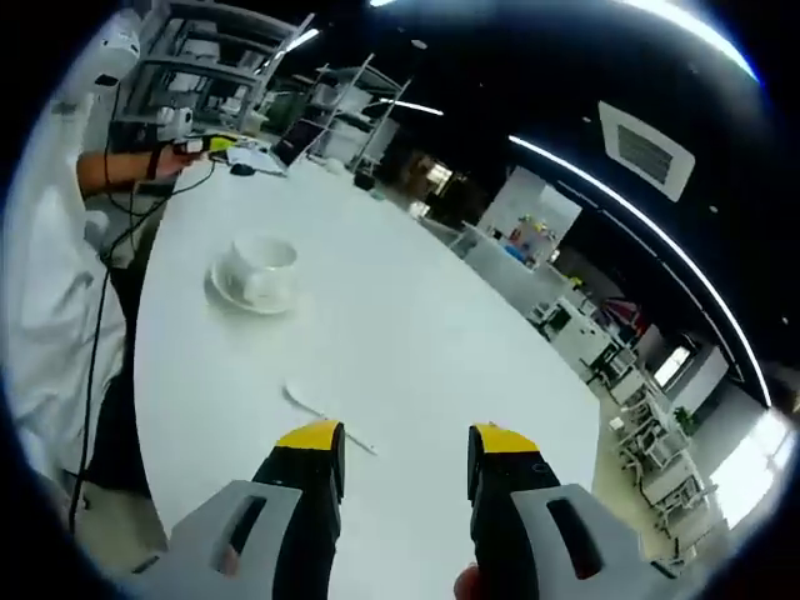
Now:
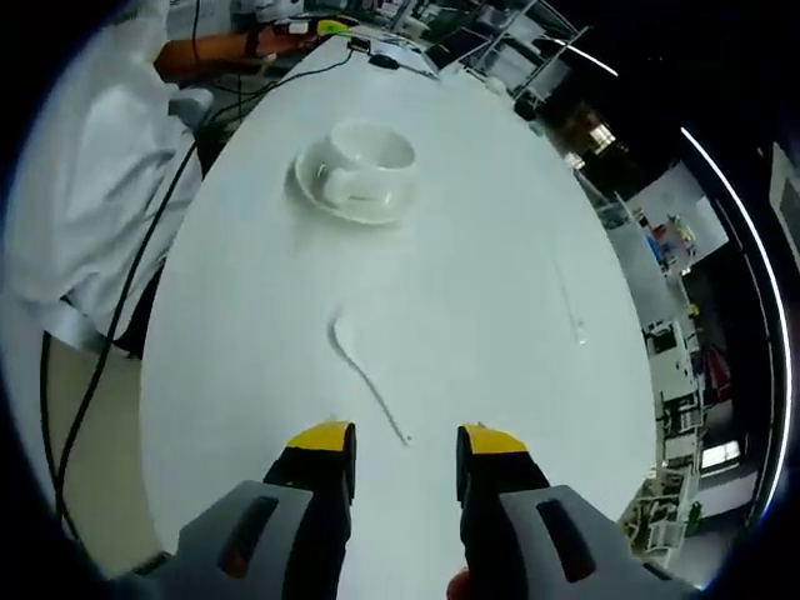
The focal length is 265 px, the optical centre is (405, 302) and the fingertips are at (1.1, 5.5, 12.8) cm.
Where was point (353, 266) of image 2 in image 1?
[279, 345]
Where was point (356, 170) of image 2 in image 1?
[259, 274]
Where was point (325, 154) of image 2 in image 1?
[234, 265]
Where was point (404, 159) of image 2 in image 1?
[289, 257]
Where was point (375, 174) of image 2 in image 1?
[271, 274]
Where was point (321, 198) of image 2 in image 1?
[241, 299]
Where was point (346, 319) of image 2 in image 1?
[292, 383]
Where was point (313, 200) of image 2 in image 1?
[233, 302]
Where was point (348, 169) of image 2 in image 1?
[254, 274]
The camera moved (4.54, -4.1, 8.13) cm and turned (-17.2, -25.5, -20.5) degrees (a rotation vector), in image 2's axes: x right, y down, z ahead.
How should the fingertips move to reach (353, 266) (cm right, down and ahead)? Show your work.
Match in image 1: (279, 345)
Lens distortion: too large to triangulate
Depth by eye ≈ 26.0 cm
Right of the camera = (x − centre x) × depth ÷ focal length = (353 − 405) × 26.0 ÷ 265 = -5.1 cm
Down from the camera = (y − centre y) × depth ÷ focal length = (266 − 302) × 26.0 ÷ 265 = -3.5 cm
From the fingertips = (right, down, depth) − fingertips = (-5.1, -3.5, 26.0) − (1.1, 5.5, 12.8) = (-6.2, -9.0, 13.2) cm
If I closed now, would that point be between the fingertips? no
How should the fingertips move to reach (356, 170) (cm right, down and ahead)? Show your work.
Match in image 1: (259, 274)
Lens distortion: too large to triangulate
Depth by eye ≈ 22.4 cm
Right of the camera ≈ -4.6 cm
Down from the camera ≈ -12.4 cm
From the fingertips = (right, down, depth) − fingertips = (-4.6, -12.4, 22.4) − (1.1, 5.5, 12.8) = (-5.7, -17.9, 9.6) cm
If I closed now, would that point be between the fingertips? no
